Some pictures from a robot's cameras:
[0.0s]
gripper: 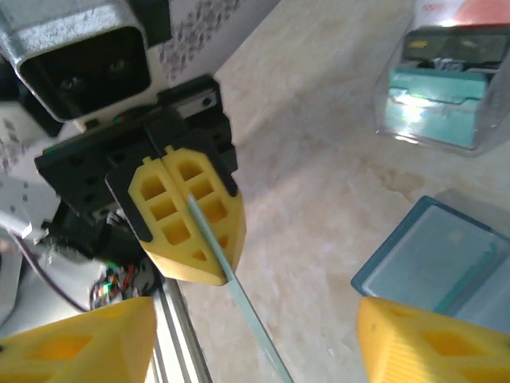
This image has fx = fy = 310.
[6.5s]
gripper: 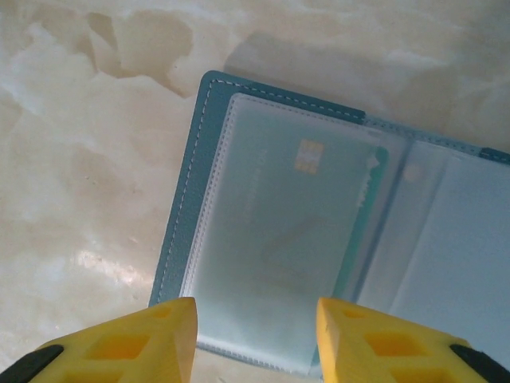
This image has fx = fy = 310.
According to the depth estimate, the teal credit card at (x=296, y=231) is 112 mm from the camera.
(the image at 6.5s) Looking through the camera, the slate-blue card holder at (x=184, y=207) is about 115 mm away.
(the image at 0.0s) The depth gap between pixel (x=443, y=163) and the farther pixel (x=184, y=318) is 101 mm.
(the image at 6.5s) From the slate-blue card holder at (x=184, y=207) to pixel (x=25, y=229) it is 69 mm.
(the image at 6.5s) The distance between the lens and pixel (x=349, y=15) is 109 mm.
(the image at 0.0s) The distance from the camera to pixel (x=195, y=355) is 348 mm.
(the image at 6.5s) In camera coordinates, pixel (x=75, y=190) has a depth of 123 mm.
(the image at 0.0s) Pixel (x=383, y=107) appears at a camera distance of 320 mm.
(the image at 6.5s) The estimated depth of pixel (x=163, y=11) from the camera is 112 mm.
